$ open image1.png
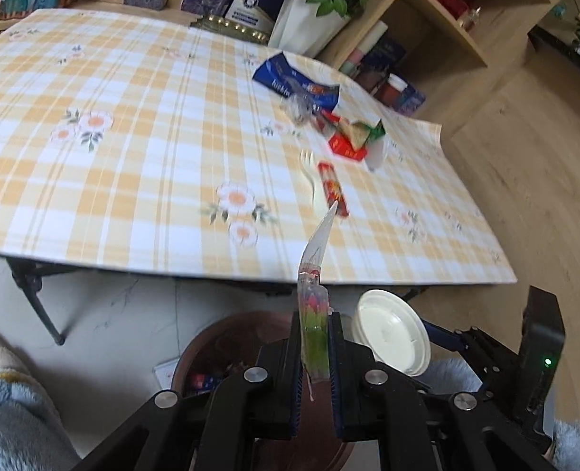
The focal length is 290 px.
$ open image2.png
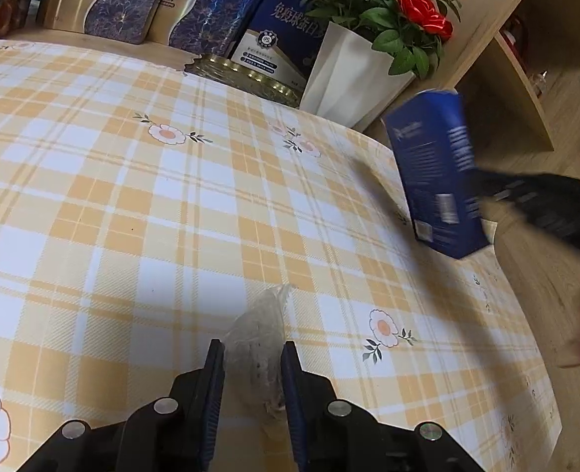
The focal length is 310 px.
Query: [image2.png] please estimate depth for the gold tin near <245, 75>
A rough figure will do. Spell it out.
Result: fifty-six centimetres
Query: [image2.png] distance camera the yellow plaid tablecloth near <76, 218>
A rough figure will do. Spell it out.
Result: thirteen centimetres
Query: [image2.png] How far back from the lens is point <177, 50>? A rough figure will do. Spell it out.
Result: fifty centimetres
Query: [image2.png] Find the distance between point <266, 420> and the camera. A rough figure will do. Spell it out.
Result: eleven centimetres
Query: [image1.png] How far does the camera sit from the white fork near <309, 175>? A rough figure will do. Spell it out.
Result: thirty-five centimetres
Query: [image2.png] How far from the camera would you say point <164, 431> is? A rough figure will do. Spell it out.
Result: six centimetres
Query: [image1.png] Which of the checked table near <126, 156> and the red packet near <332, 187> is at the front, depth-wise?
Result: the checked table
